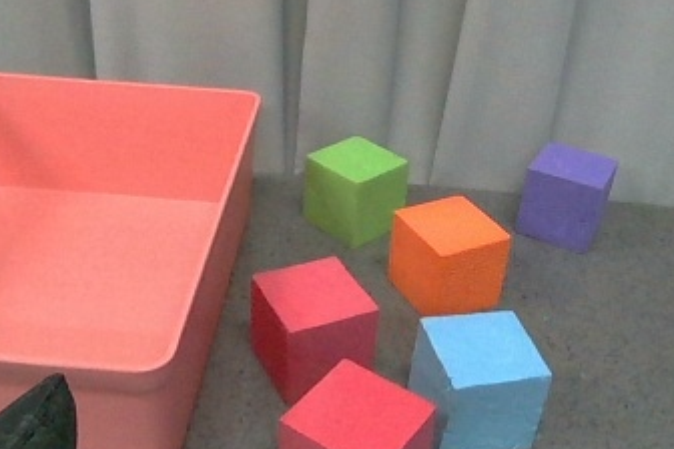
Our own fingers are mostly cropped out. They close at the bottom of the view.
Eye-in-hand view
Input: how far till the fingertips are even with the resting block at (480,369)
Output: 273 millimetres.
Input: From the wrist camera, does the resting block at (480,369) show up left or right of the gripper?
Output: Right.
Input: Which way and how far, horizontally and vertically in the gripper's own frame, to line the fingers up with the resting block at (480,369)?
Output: Right 75 millimetres, then down 202 millimetres.
